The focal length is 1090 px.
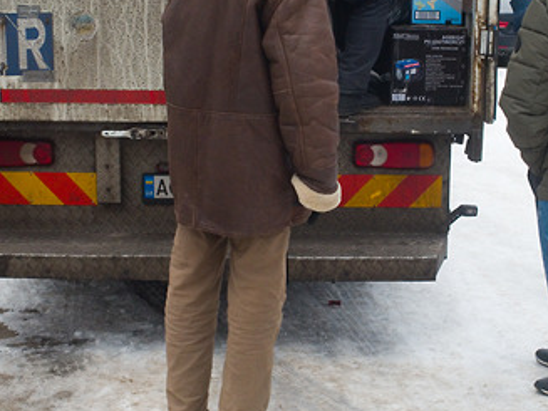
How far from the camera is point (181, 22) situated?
3702mm

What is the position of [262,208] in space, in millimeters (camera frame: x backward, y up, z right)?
(-3693, -11, -39)

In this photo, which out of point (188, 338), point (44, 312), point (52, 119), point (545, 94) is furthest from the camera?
point (44, 312)

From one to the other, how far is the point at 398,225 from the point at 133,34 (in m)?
1.52

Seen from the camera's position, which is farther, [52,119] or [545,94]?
[52,119]

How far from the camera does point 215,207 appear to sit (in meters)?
3.72

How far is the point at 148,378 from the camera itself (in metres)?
4.68

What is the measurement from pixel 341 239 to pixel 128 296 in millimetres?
1442

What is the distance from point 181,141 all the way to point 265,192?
345 mm

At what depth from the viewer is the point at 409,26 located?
5115 mm

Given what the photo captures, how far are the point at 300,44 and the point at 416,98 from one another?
162cm

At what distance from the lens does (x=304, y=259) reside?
4769 millimetres

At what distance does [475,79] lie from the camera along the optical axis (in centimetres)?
481

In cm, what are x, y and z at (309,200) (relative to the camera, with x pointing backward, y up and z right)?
(-368, 2, 12)

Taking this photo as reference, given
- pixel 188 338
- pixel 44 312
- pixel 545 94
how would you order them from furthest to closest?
pixel 44 312 > pixel 188 338 > pixel 545 94

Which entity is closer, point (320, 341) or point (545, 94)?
point (545, 94)

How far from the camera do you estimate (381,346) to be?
5190 mm

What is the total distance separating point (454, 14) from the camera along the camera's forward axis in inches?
207

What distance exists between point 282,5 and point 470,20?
180cm

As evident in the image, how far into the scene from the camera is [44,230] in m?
4.98

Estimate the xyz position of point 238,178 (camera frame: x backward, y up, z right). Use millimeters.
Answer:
(-3670, 91, -118)

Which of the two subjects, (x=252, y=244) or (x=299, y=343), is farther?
(x=299, y=343)

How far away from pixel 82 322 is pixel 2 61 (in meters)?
1.46
